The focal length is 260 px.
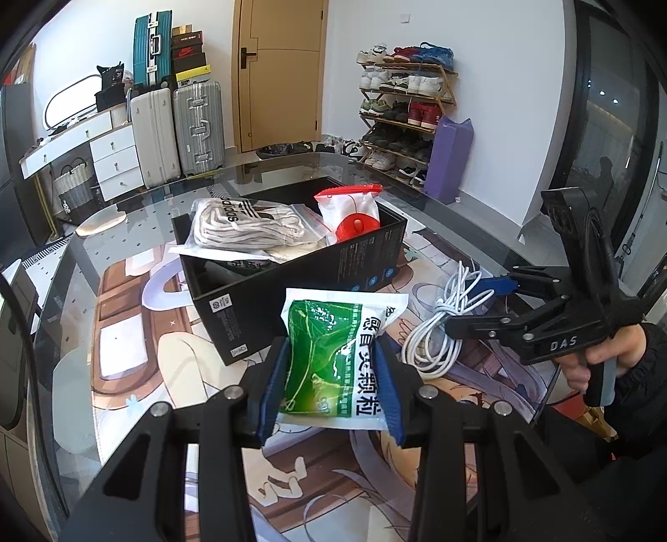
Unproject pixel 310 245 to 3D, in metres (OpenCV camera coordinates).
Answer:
(-0.017, -0.026, 0.202)

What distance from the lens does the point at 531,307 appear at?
238mm

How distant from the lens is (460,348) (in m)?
0.199

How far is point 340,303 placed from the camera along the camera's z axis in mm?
133

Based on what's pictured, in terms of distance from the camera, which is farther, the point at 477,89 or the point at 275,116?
the point at 275,116

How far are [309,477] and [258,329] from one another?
0.107 metres

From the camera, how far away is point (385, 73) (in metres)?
1.272

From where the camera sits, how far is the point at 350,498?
0.111 m

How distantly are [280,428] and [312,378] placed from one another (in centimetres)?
7.0

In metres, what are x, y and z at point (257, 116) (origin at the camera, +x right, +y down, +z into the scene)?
(-0.699, -1.519, 1.995)

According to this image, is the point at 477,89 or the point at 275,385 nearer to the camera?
the point at 275,385

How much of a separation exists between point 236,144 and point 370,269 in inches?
95.36

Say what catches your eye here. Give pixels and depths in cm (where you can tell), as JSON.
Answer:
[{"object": "cable", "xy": [442, 329]}, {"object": "green packet", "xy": [333, 358], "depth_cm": 11.3}]

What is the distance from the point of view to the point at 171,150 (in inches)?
54.00

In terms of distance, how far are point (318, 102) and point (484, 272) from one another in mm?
2664

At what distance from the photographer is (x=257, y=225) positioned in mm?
179

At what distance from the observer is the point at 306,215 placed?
0.768ft

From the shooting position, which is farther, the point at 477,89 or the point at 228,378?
the point at 477,89
